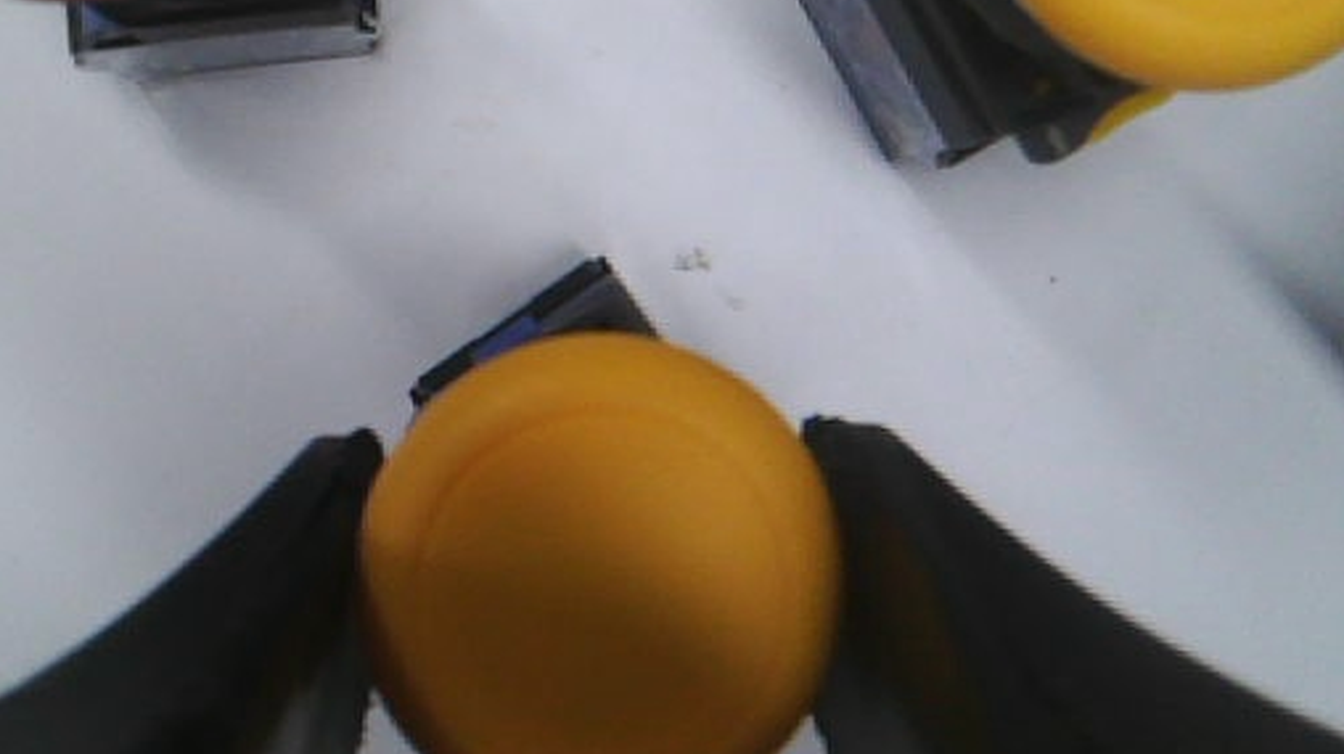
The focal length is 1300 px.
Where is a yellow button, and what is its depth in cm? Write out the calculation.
Pixel: (599, 533)
Edge pixels: (363, 580), (837, 580)
Apparent size = 837 - 363 = 474 px
True size ~ 3.6 cm
Distance from the camera = focal length * true size / apparent size = 1300 * 3.6 / 474 = 9.9 cm
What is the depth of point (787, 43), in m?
0.180
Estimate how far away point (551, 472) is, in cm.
9.8
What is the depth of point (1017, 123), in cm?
14.4
